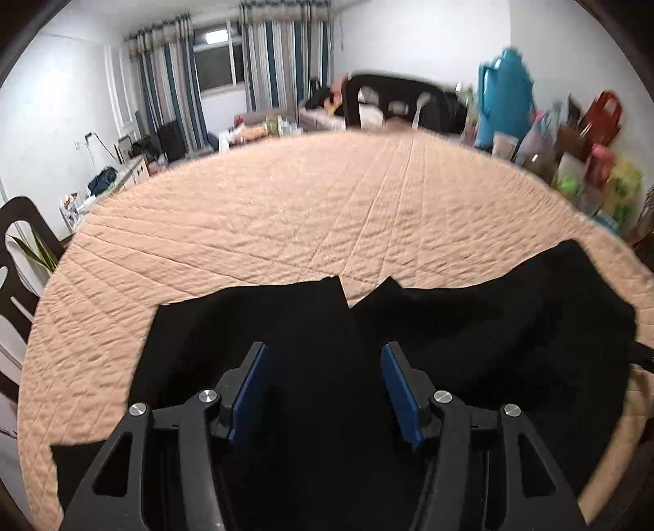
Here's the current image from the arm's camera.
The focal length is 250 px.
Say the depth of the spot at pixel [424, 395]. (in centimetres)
7.5 centimetres.
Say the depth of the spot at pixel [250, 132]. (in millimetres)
1408 millimetres.
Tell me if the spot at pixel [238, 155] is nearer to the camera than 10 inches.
Nope.
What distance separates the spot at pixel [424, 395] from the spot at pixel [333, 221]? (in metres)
0.224 metres.
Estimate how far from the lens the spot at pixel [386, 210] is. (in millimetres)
287 millimetres.
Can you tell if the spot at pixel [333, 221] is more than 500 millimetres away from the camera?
Nope.
